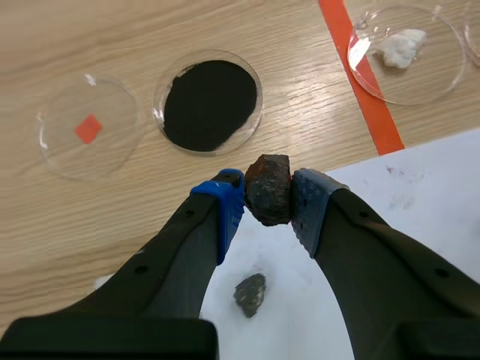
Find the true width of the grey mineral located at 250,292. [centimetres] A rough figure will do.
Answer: 2
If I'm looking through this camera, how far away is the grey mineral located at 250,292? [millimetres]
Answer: 192
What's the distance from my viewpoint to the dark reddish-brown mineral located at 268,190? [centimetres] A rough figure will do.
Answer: 13
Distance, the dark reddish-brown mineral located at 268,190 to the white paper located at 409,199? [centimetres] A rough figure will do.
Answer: 14
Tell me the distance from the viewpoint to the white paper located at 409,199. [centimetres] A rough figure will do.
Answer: 21
